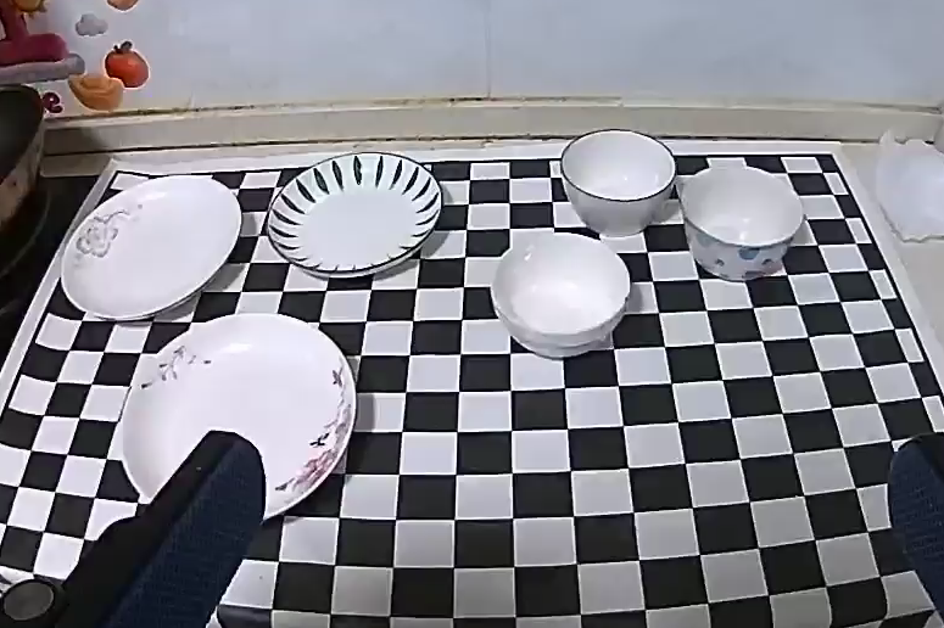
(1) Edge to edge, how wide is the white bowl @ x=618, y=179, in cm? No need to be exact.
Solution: About 11 centimetres, judging by the image.
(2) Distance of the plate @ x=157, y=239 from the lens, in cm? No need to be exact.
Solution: Approximately 71 centimetres.
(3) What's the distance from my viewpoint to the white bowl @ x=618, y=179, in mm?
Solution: Somewhere near 728 millimetres.
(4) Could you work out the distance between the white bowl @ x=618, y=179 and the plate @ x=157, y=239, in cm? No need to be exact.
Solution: approx 49 centimetres
